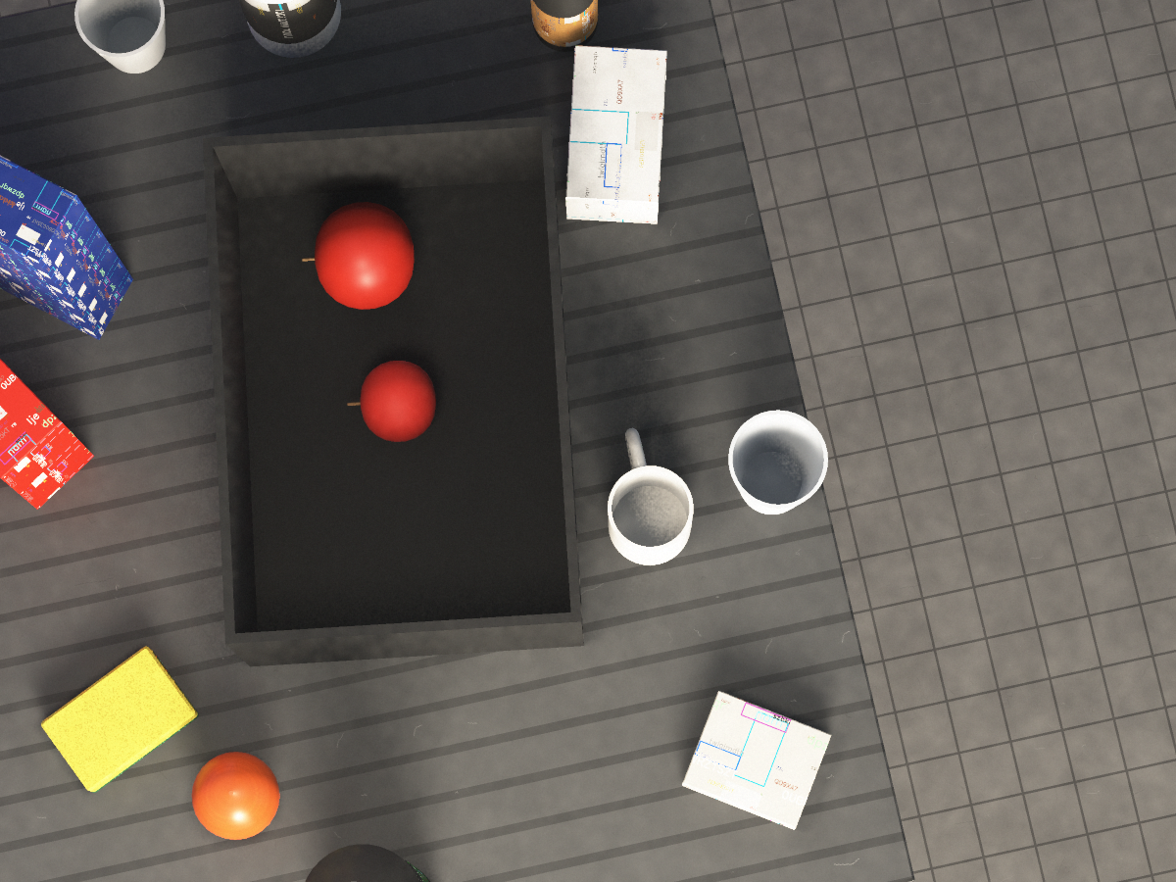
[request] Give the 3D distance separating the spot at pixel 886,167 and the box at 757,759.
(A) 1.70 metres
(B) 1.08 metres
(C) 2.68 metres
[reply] B
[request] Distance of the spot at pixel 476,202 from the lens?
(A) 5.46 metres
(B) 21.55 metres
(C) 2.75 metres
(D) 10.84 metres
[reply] C
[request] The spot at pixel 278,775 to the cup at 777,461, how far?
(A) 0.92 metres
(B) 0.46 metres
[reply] B
